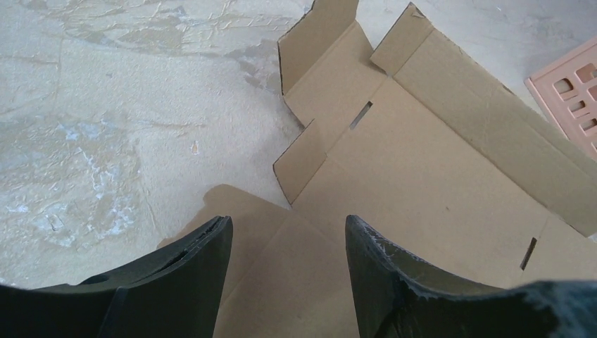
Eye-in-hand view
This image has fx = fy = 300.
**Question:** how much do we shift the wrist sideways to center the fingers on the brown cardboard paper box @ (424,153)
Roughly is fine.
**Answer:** That's 11 cm to the right.

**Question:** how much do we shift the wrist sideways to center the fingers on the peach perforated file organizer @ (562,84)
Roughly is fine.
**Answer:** That's 28 cm to the right.

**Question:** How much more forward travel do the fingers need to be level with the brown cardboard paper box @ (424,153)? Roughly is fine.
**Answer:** Looks like 10 cm.

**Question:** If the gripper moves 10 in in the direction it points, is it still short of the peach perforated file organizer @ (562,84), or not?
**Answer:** No

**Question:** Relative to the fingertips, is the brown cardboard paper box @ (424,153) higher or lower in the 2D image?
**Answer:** In the 2D image, the brown cardboard paper box @ (424,153) appears higher than the fingertips.

